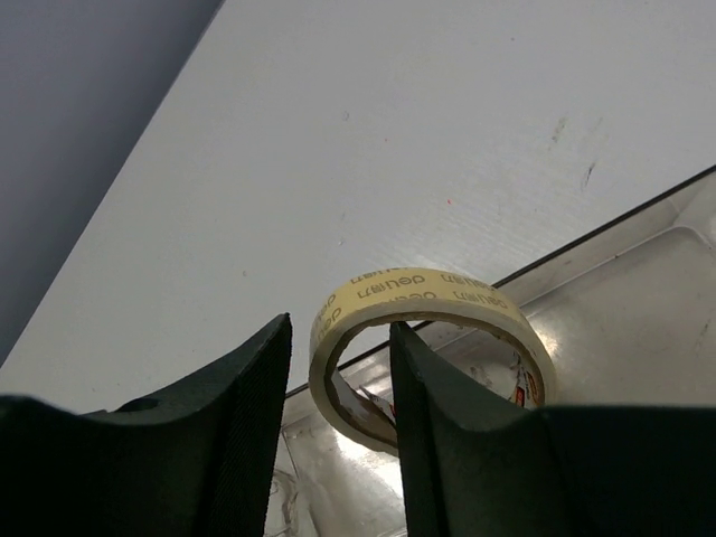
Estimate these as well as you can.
- Tell me how far into the scene the spot at pixel x=291, y=446 sits, measured from the camera. A rough figure will do.
- Somewhere near 9 in.
- From the camera's viewpoint, is the spot at pixel x=540, y=39 closer in than the spot at pixel x=429, y=471?
- No
- Could you estimate how far the spot at pixel x=199, y=122 is from the camera? A rough figure will do.
- The camera is 13 in from the spot at pixel x=199, y=122.
- Say the depth of the spot at pixel x=590, y=56. A rough figure will do.
- About 9 in from the camera.
